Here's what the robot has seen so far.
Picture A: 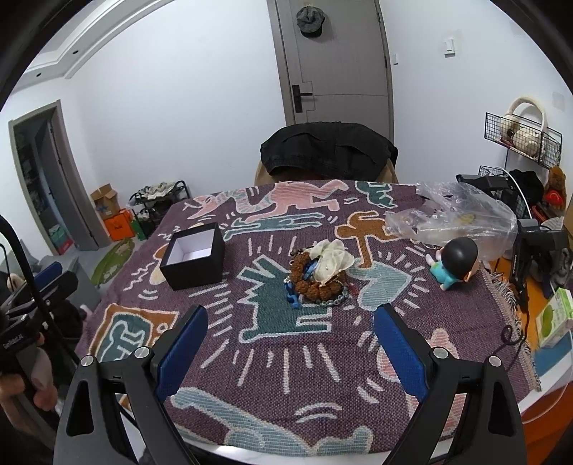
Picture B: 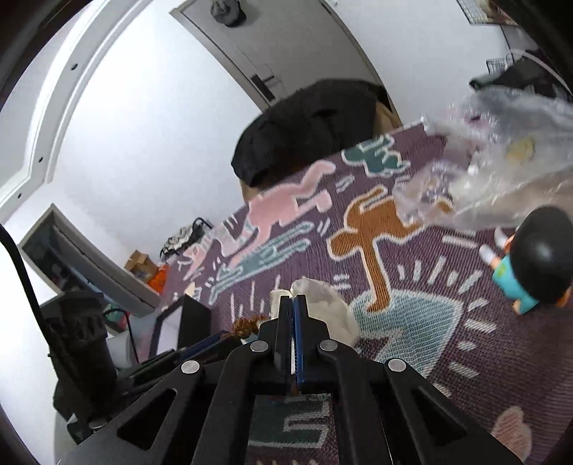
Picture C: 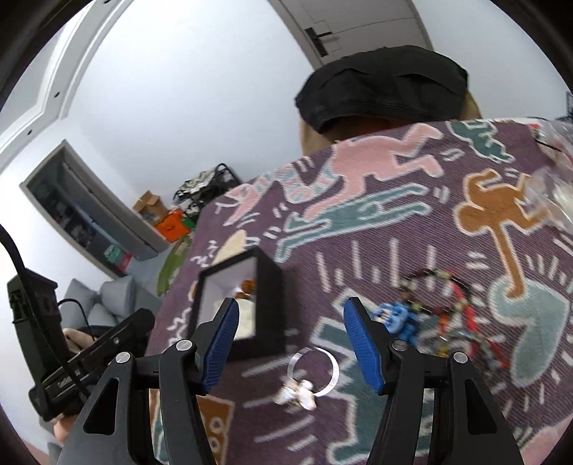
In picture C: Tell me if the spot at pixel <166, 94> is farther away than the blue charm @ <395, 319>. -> Yes.
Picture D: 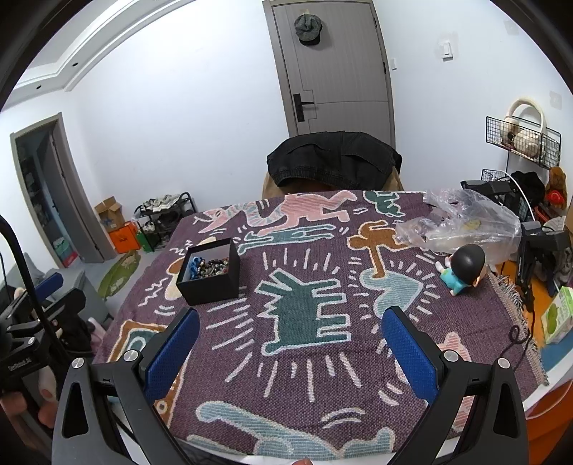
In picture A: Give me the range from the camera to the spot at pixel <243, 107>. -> About 58in.
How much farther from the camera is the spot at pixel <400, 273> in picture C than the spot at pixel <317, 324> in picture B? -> 5in.
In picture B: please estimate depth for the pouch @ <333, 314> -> About 7in.
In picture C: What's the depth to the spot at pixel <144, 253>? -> About 104in.
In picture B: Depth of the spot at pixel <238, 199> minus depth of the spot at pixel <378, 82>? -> About 26in.
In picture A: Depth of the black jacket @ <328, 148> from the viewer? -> About 29in.
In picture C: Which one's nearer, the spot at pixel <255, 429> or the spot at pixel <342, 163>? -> The spot at pixel <255, 429>.
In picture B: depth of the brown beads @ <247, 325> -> About 7in.
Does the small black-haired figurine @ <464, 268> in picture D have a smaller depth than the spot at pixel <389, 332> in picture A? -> No.
